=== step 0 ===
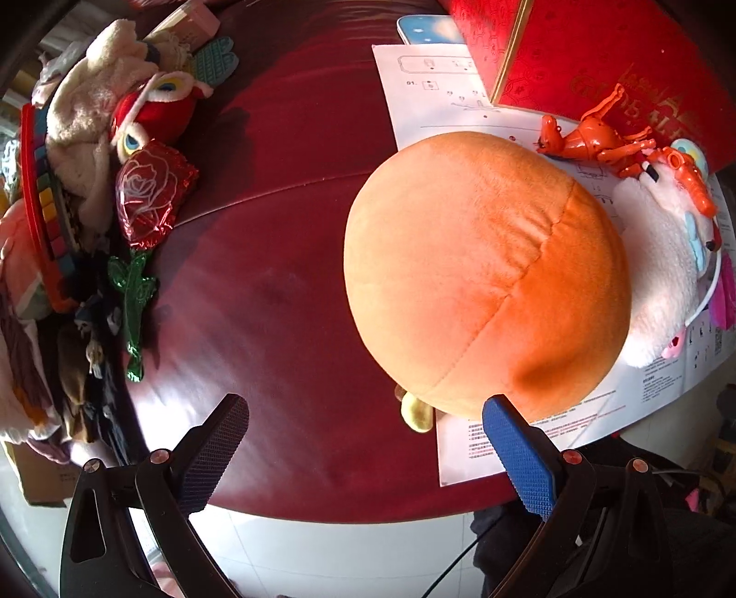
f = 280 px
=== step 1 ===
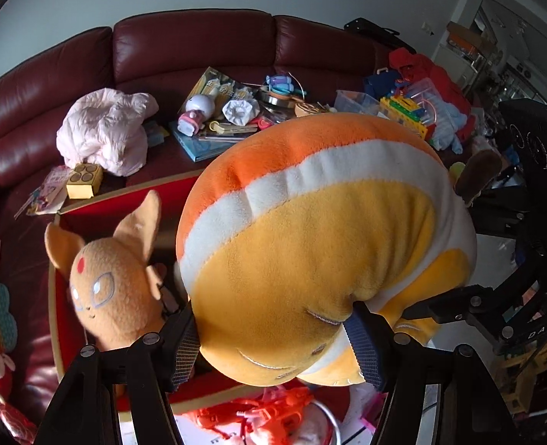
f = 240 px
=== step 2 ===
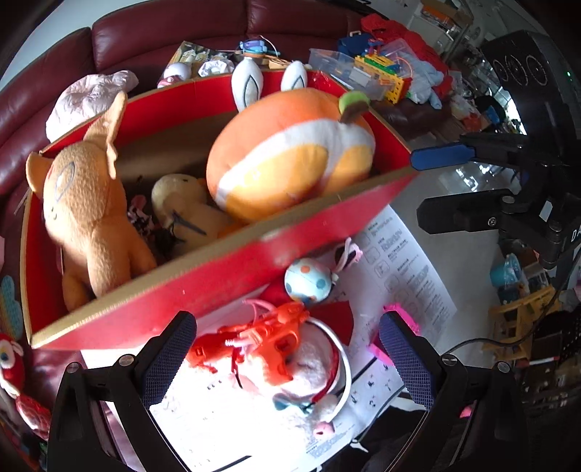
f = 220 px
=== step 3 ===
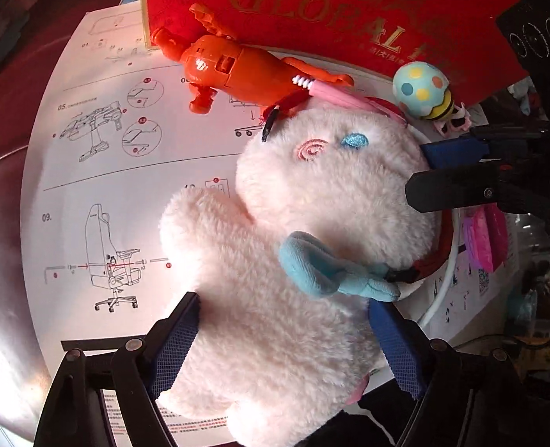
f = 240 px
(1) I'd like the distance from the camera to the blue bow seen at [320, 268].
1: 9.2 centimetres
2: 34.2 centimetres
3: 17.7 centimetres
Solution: 1
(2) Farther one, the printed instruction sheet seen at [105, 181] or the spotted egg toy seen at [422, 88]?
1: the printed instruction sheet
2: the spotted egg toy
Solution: 2
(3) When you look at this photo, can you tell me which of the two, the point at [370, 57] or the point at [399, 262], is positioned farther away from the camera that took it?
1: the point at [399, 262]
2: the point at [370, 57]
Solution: 2
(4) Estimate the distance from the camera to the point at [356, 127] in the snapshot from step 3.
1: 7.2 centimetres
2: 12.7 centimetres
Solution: 2
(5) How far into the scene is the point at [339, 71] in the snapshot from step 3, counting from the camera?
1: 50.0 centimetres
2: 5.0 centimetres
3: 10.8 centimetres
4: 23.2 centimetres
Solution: 4
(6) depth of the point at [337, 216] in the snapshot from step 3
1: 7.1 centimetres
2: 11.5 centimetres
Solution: 2
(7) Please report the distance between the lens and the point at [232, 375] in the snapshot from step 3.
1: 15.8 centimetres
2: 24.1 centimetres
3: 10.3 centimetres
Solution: 3
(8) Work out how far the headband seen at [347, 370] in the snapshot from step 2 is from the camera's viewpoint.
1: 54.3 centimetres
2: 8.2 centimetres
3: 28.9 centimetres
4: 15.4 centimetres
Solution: 3
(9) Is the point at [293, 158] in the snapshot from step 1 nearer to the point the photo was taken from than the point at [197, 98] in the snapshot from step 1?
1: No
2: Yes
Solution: 2
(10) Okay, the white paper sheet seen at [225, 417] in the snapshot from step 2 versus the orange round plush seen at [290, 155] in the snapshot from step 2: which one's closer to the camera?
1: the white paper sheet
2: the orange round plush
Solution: 2
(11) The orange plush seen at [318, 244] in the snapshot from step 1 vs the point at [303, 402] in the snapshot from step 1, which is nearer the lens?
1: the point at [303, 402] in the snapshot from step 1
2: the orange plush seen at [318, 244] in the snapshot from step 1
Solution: 2
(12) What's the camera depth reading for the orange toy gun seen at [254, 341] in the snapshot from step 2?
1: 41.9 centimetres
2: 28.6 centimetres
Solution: 2
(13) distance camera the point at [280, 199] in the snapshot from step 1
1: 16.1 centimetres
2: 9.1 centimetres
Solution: 2
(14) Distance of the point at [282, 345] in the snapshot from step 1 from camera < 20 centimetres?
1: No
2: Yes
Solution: 2
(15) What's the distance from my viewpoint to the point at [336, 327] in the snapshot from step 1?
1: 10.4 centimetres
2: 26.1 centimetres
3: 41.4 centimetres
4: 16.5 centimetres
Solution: 1
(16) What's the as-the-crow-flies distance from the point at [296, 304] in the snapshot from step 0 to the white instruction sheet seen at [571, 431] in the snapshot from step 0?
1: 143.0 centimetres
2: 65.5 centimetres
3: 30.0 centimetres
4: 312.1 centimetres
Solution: 3
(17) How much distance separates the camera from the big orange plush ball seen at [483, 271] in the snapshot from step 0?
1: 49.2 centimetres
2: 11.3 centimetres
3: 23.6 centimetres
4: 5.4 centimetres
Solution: 2
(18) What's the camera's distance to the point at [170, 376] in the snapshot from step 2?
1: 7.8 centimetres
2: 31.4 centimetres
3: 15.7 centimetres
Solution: 1
